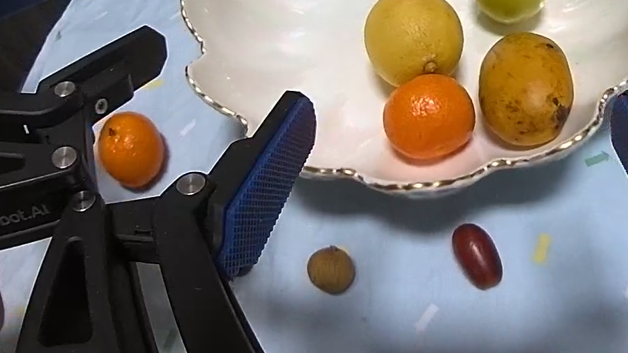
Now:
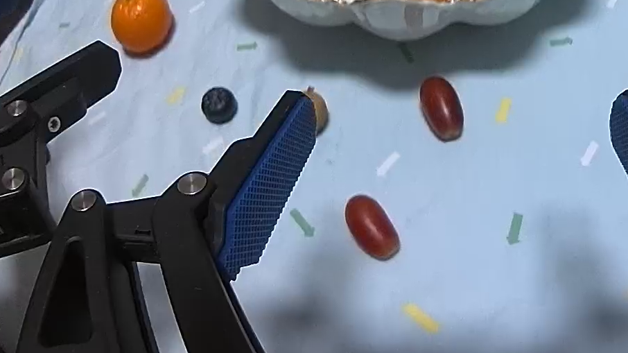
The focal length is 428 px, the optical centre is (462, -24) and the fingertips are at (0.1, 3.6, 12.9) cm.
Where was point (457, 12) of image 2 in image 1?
[492, 173]
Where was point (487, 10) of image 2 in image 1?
[525, 166]
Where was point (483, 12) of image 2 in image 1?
[520, 167]
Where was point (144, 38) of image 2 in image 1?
[137, 175]
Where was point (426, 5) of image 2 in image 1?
[457, 179]
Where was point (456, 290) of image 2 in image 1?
out of view
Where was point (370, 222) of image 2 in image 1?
out of view
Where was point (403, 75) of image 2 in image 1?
[430, 217]
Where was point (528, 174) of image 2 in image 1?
[573, 315]
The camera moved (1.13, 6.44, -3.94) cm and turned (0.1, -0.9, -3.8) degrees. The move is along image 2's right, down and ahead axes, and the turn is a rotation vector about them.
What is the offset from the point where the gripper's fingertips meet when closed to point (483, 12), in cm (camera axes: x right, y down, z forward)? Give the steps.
Same point in image 1: (520, 167)
Lens distortion: too large to triangulate
Depth by eye ≈ 20.4 cm
Right of the camera = (x − centre x) × depth ÷ focal length = (483 − 462) × 20.4 ÷ 428 = 1.0 cm
Down from the camera = (y − centre y) × depth ÷ focal length = (12 − (-24)) × 20.4 ÷ 428 = 1.7 cm
From the fingertips = (right, down, depth) − fingertips = (1.0, 1.7, 20.4) − (0.1, 3.6, 12.9) = (0.9, -1.9, 7.5) cm
Between the fingers? no
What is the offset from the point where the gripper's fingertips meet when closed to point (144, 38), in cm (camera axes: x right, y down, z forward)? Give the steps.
Same point in image 1: (137, 175)
Lens distortion: too large to triangulate
Depth by eye ≈ 21.8 cm
Right of the camera ≈ -20.6 cm
Down from the camera ≈ 4.0 cm
From the fingertips = (right, down, depth) − fingertips = (-20.6, 4.0, 21.8) − (0.1, 3.6, 12.9) = (-20.7, 0.4, 8.9) cm
Between the fingers? no
